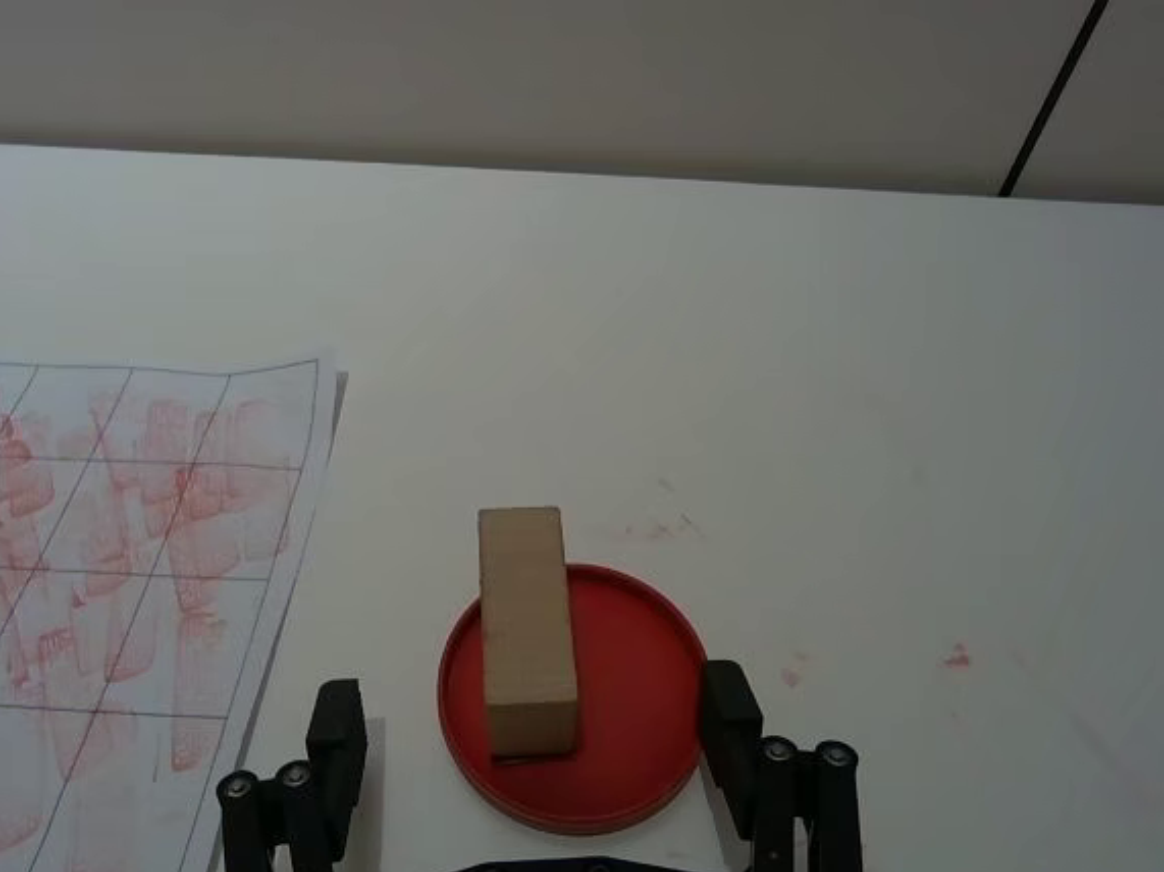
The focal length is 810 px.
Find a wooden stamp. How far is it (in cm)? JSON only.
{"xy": [528, 634], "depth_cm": 17.2}
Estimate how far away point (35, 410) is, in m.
0.254
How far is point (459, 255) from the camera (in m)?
0.291
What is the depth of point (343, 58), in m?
0.317
